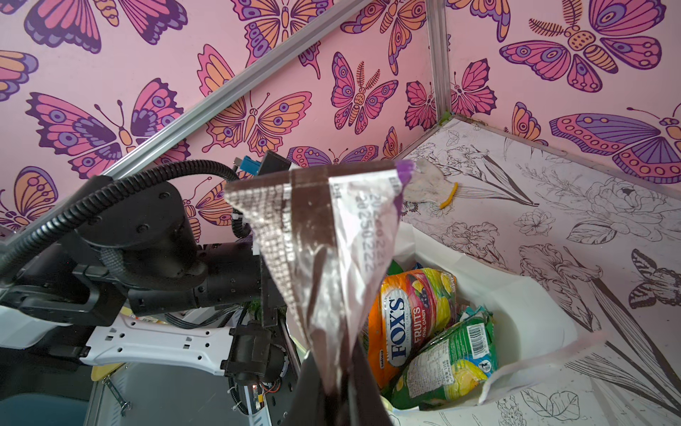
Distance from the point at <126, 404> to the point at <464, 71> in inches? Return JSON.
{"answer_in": 47.3}

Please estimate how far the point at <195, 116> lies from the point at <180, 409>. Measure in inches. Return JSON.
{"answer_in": 23.7}

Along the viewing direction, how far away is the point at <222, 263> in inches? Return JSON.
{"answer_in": 8.6}

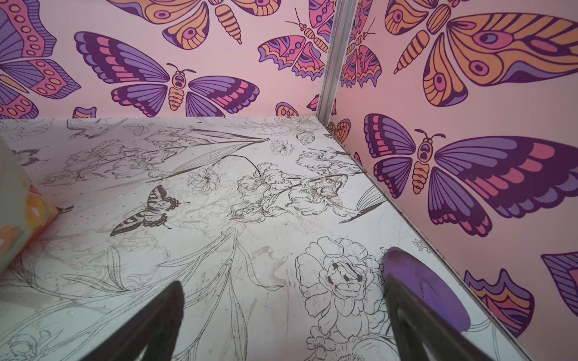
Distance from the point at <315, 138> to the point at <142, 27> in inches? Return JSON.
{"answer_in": 16.9}

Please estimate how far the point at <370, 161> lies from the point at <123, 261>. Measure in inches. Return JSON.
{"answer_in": 18.3}

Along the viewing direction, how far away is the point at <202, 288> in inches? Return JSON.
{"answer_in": 8.3}

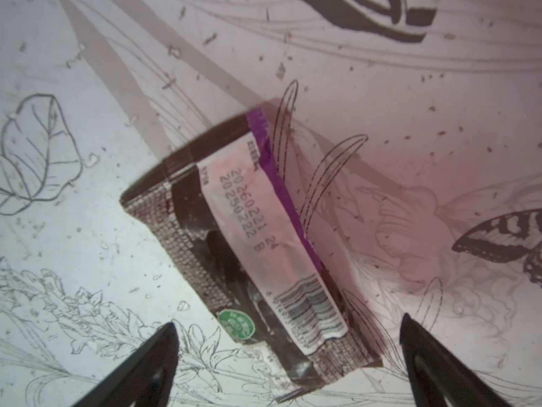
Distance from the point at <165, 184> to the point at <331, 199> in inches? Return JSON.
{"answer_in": 2.5}

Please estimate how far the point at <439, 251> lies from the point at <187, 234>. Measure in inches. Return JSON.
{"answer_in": 4.1}

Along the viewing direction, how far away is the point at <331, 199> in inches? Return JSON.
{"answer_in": 3.7}

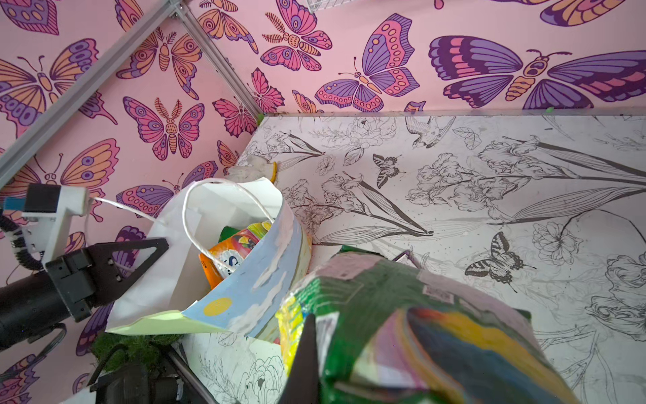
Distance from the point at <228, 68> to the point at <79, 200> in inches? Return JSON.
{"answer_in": 25.4}

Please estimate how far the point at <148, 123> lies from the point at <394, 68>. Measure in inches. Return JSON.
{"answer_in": 26.3}

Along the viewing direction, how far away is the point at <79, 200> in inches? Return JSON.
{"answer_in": 10.9}

